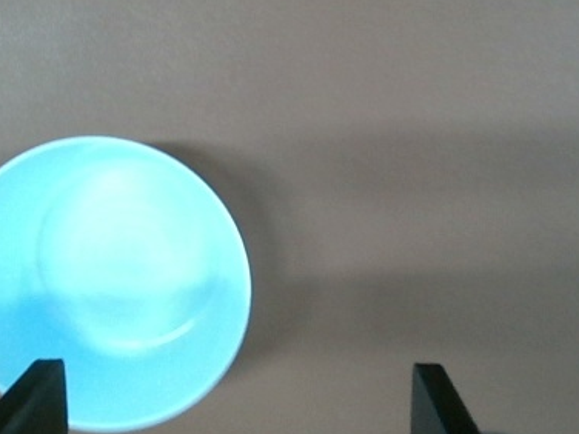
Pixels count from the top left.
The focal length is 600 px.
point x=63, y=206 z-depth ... 26 centimeters.
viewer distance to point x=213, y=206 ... 24 centimeters.
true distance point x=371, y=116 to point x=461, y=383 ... 13 centimeters.
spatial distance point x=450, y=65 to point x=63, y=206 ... 18 centimeters.
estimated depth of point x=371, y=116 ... 27 centimeters.
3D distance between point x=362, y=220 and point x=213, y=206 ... 7 centimeters.
